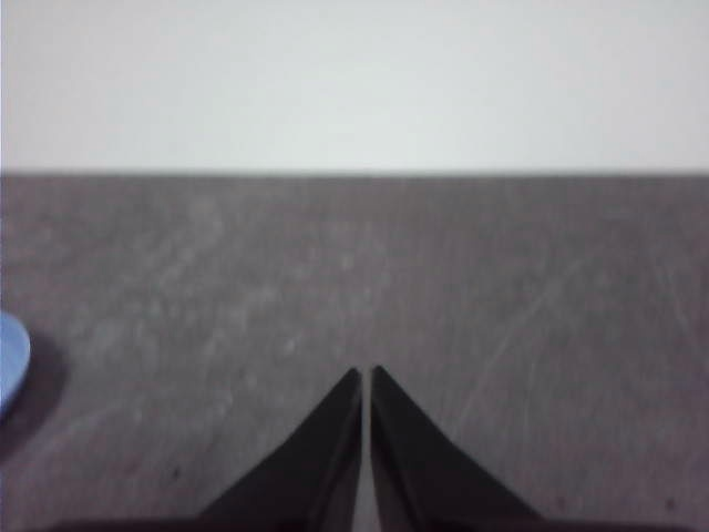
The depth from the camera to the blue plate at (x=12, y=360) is 333 millimeters.
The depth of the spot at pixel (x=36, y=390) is 324 millimeters.
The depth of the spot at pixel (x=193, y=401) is 314 millimeters.
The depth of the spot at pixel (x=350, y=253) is 496 millimeters.
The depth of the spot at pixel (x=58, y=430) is 293 millimeters.
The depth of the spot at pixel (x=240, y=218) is 578 millimeters.
